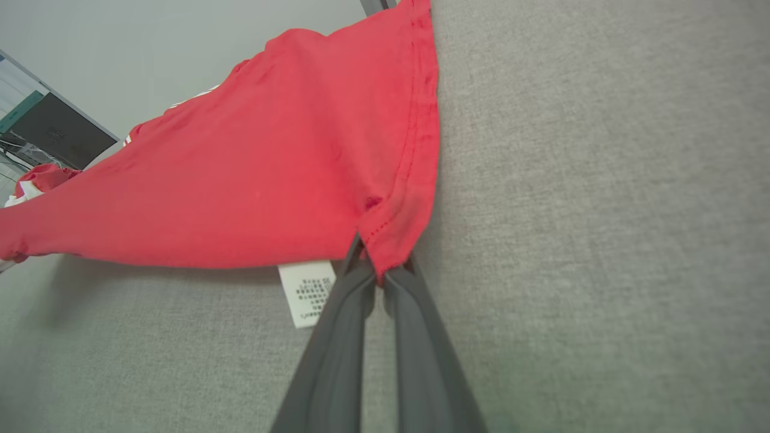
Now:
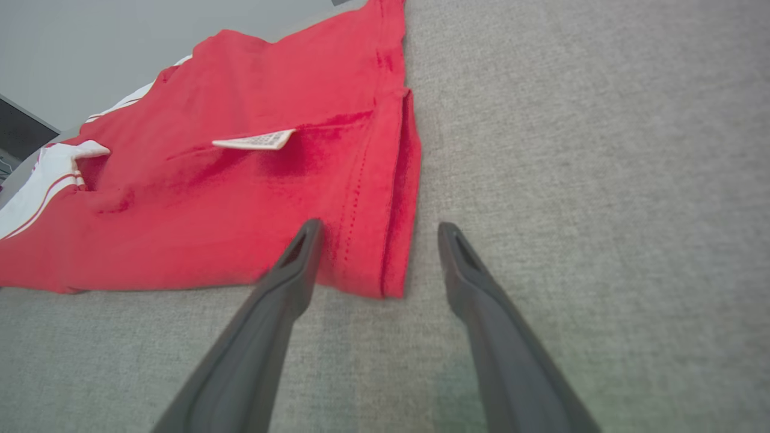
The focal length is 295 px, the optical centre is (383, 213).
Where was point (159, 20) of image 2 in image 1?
[219, 40]
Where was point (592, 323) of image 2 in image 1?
[587, 169]
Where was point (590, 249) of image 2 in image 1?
[585, 128]
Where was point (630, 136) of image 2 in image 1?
[615, 61]
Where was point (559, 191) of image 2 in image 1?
[561, 98]
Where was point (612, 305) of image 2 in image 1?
[602, 157]
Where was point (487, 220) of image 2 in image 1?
[508, 121]
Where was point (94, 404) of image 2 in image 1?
[191, 282]
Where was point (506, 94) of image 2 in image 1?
[521, 46]
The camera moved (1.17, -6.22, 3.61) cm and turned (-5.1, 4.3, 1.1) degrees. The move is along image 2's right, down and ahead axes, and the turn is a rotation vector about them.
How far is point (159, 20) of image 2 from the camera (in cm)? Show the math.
Same point in image 1: (219, 40)
Lens distortion: too large to triangulate
Estimated depth: about 55.7 cm
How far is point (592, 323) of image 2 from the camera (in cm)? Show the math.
Same point in image 1: (587, 169)
Lens distortion: small
Without the rotation = (587, 169) rotated by (5.1, -4.3, -1.1) degrees = (558, 141)
Disparity in y = 141 - 323 = -182 px
Pixels from centre = 141 - 213 = -72 px
Depth = (focal length * move down - pixels from centre * move ahead) / disparity = (295 * (-6.22) - (-72) * 3.61) / (-182) = (-1834.9 - (-259.92)) / (-182) = -1574.98 / (-182) = 8.7 cm
